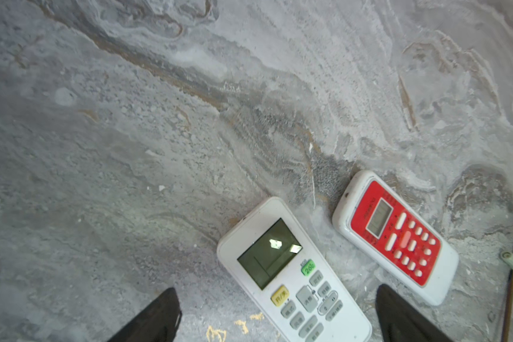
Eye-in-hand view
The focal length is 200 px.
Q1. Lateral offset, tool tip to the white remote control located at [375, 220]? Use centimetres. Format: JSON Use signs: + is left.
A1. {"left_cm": -8.2}

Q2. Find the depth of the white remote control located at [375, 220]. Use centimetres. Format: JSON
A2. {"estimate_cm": 16.0}

